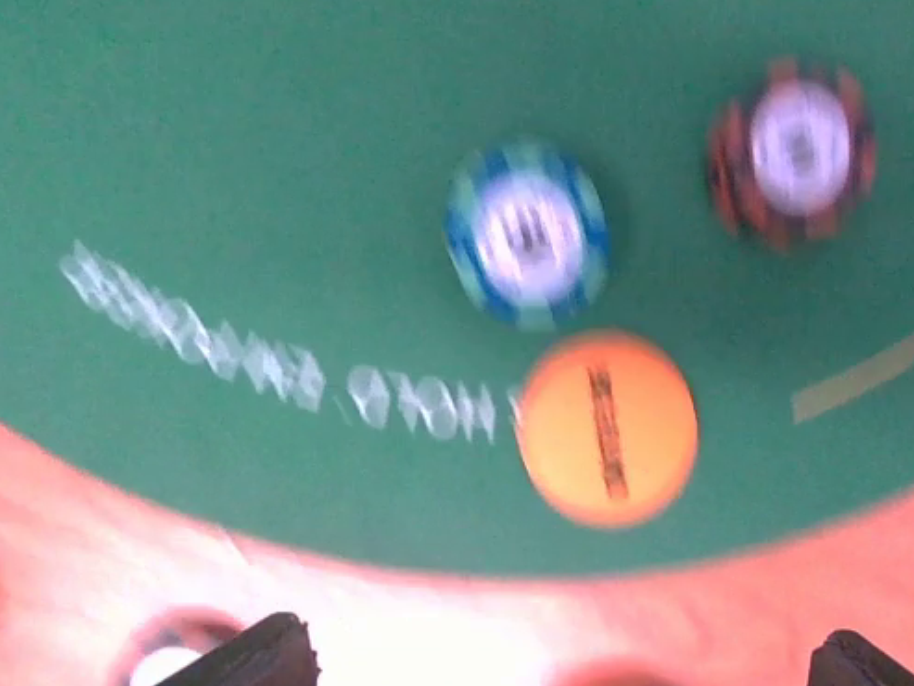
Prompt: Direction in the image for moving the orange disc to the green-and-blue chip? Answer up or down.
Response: up

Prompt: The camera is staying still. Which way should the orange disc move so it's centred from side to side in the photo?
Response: left

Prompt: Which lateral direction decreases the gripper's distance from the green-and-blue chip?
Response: left

